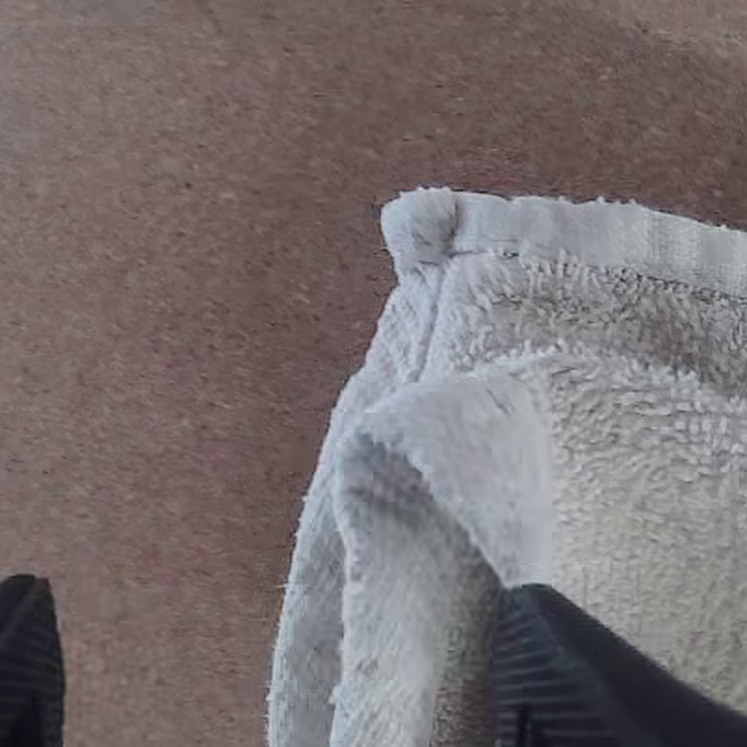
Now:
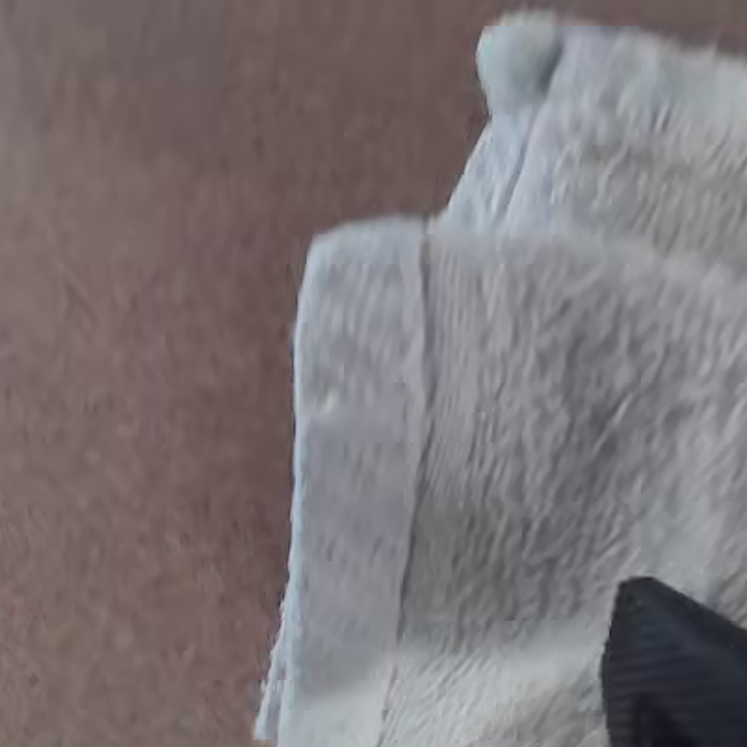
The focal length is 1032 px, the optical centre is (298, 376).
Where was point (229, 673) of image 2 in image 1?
[185, 703]
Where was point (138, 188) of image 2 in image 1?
[75, 267]
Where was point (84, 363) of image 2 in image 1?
[40, 430]
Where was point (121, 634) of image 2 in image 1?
[91, 669]
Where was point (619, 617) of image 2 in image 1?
on the gripper
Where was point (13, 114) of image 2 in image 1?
out of view
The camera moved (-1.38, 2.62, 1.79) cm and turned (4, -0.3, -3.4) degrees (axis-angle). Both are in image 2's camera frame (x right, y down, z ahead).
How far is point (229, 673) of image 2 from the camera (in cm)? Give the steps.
In image 1: (185, 703)
Lens distortion: too large to triangulate
Estimated depth ≈ 17.7 cm
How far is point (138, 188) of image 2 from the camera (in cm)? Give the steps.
In image 1: (75, 267)
Lens distortion: small
With the camera's turn undone = (75, 267) rotated by (-4, 0.3, 3.4) degrees = (87, 327)
Disparity in y = 327 - 188 = 139 px
Pixels from centre = 327 - 376 = -49 px
Depth = (focal length · move down - pixels from centre · move ahead) / disparity = (1032 · 2.62 - (-49) · 1.79) / 139 = (2703.84 - (-87.71)) / 139 = 2791.55 / 139 = 20.1 cm
